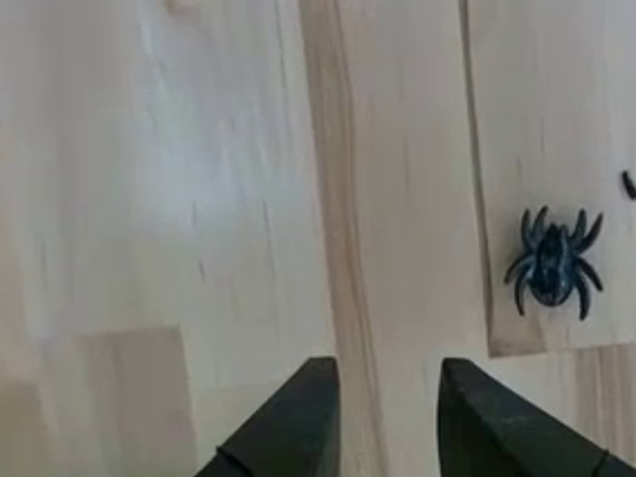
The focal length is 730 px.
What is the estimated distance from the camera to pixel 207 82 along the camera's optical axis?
202 millimetres

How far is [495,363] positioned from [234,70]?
4.33 inches

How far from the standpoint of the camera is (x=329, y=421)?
82 millimetres

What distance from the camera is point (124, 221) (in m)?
0.204

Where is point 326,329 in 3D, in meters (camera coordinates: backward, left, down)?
(-0.207, -0.003, 0.026)

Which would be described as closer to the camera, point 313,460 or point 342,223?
point 313,460

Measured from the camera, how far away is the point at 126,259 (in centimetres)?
20.5

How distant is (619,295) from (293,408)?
150mm

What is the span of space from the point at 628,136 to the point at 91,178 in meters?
0.150

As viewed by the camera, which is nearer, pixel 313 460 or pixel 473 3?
pixel 313 460

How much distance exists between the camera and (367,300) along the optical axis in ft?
0.677

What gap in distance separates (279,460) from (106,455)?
6.07 inches

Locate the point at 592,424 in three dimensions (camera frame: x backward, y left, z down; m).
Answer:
(-0.209, -0.080, 0.054)

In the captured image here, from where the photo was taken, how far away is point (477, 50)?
202 millimetres

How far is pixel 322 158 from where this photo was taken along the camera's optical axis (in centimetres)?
20.4

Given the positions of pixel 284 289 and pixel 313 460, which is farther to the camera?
pixel 284 289

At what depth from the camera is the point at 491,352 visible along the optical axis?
20.8cm

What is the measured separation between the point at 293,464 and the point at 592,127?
16.3cm

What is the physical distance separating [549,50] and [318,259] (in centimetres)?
8.6

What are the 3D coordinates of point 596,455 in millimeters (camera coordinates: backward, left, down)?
(-74, -29, 23)

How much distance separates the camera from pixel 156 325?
0.677 feet
